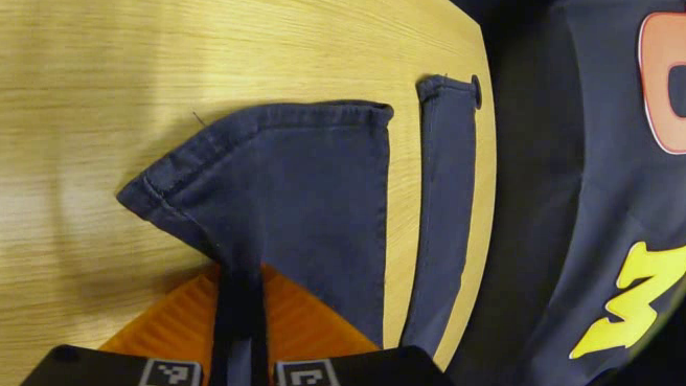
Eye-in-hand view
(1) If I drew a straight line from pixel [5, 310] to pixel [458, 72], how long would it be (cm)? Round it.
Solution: 46 cm
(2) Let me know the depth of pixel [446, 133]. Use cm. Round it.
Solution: 32 cm
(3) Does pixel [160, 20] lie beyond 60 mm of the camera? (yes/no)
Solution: yes
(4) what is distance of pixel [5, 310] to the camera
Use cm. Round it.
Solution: 7 cm
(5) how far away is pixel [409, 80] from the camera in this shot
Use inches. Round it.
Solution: 10 in
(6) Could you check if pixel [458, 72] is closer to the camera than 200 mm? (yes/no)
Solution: no
